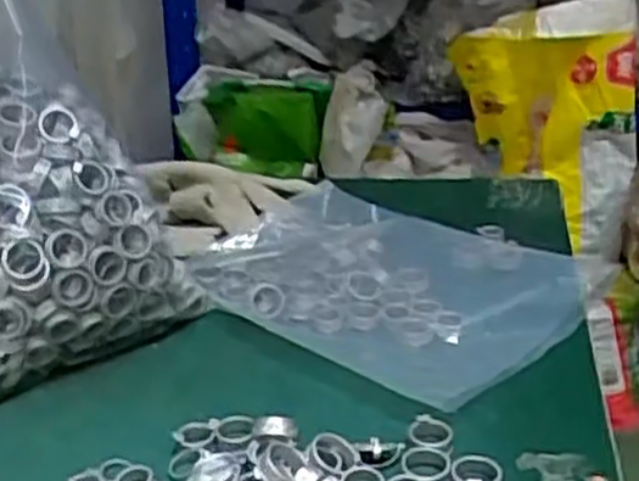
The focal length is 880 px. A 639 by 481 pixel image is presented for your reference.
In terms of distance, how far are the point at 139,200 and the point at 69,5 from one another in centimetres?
35.9

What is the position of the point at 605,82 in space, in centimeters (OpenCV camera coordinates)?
(51.1, -28.3, 160.9)

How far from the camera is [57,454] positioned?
516 mm

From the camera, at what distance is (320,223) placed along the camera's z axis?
2.596 ft

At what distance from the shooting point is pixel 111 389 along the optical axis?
584 mm

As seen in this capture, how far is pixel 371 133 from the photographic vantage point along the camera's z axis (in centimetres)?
184.0

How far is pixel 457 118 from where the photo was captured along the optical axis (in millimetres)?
1927

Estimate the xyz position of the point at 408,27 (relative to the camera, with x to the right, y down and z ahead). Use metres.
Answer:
(0.224, -0.538, 2.243)

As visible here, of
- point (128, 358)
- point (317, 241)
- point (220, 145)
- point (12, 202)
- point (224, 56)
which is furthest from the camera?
point (224, 56)

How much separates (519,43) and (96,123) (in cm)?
125.0

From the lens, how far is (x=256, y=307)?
2.193 feet

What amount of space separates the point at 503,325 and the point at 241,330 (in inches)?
7.21

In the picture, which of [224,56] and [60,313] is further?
[224,56]

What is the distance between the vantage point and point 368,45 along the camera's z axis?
7.598 feet

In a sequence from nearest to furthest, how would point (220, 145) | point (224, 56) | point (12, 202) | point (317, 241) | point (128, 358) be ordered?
point (12, 202), point (128, 358), point (317, 241), point (220, 145), point (224, 56)

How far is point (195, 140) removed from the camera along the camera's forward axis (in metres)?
2.09

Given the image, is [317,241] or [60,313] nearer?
[60,313]

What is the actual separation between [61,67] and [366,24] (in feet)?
5.73

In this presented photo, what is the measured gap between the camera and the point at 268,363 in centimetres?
61.1

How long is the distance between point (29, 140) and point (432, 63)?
1.66m

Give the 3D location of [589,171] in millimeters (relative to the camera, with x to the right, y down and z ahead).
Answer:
(484, -124, 1610)

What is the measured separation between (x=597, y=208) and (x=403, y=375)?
1199 mm

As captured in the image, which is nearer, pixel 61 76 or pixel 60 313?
pixel 60 313
